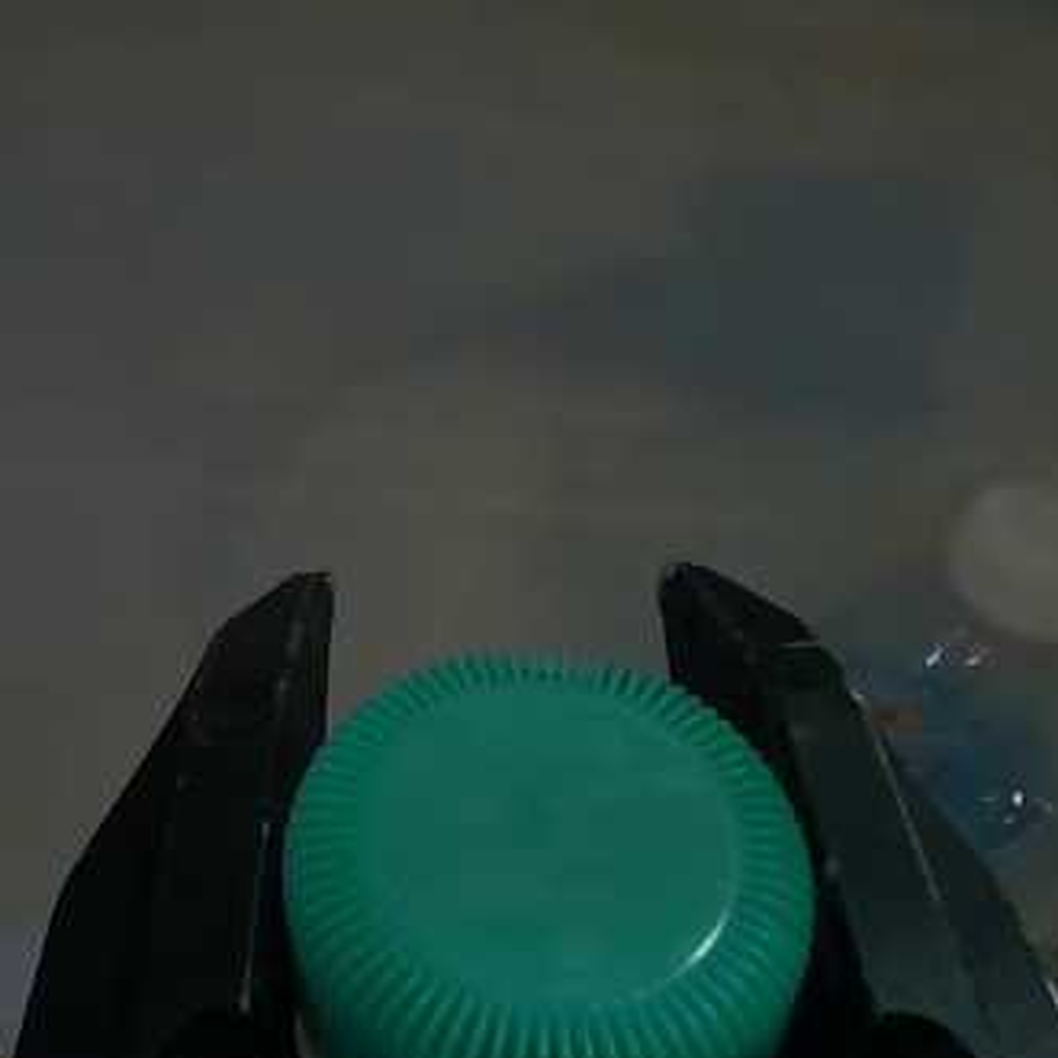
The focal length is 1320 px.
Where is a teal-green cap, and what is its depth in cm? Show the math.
Pixel: (541, 921)
Opposite edges: (287, 912), (801, 974)
Size in the image = √((801 − 287)² + (974 − 912)²) = 518 px
Physical size ≈ 2.7 cm
Distance from the camera = focal length × physical size ÷ size in the image = 1320 × 2.7 ÷ 518 = 6.9 cm
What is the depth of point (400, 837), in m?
0.070
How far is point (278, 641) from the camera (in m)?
0.091
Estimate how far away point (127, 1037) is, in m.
0.067
